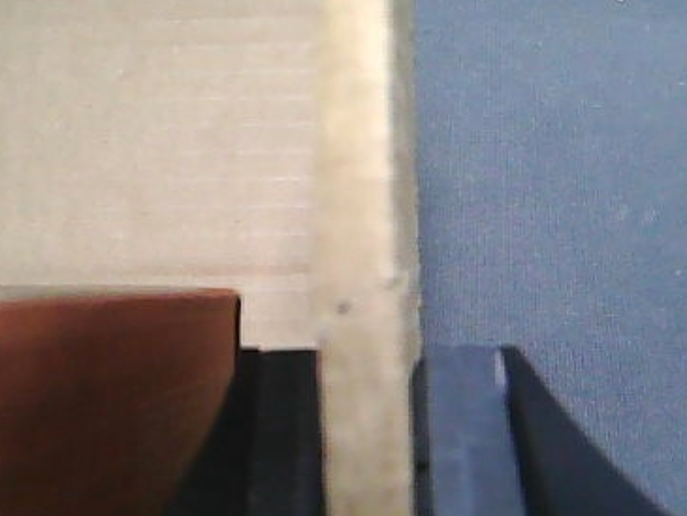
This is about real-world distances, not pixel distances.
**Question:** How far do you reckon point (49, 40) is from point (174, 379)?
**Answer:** About 0.171 m

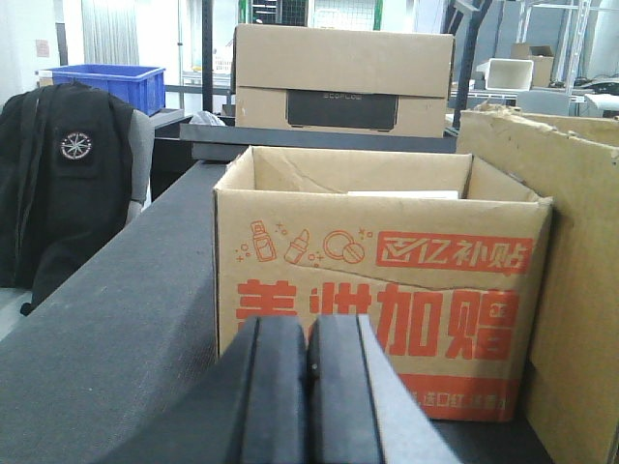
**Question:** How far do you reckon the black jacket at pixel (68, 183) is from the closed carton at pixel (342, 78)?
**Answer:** About 0.823 m

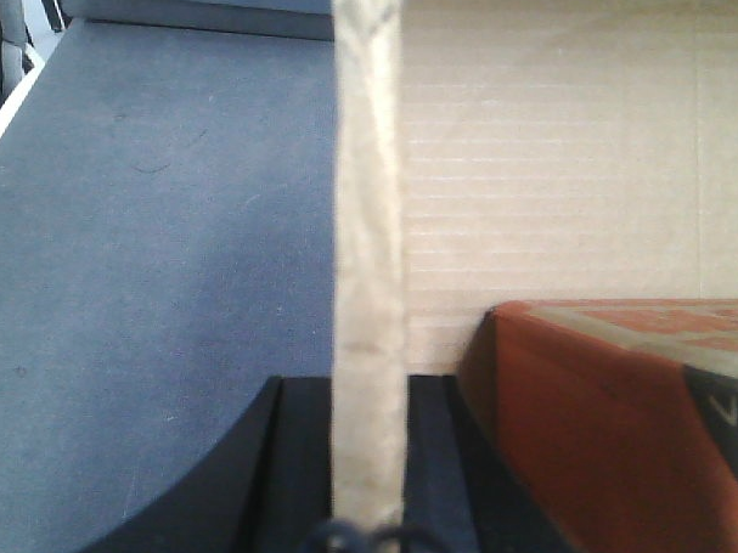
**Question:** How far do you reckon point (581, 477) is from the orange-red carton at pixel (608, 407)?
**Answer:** About 0.029 m

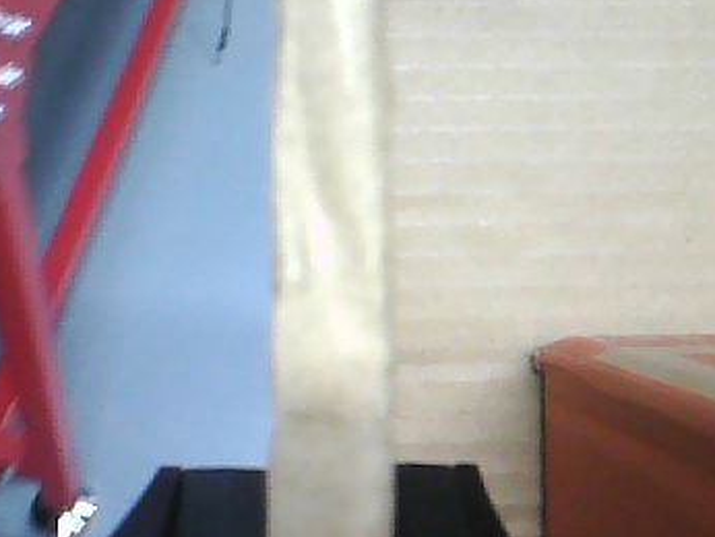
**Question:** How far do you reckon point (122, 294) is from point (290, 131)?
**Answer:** About 1.022 m

